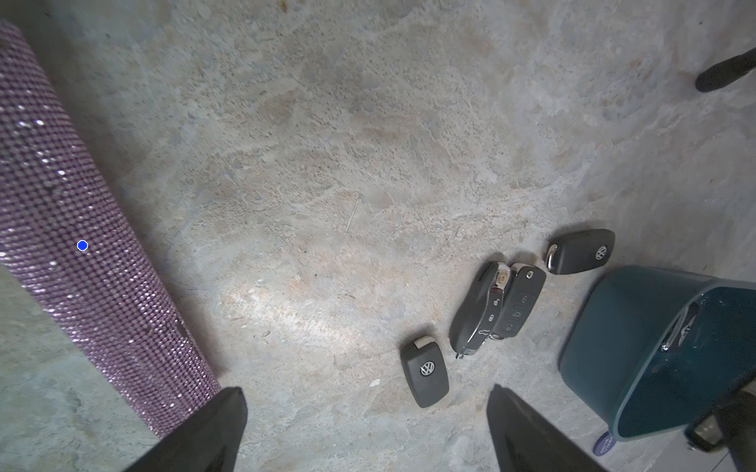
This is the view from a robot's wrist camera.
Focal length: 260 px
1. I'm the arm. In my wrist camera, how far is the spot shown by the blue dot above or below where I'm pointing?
Up: 0.043 m
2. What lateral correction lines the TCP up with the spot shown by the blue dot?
Left: 0.111 m
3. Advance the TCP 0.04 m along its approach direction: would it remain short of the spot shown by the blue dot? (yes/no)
No
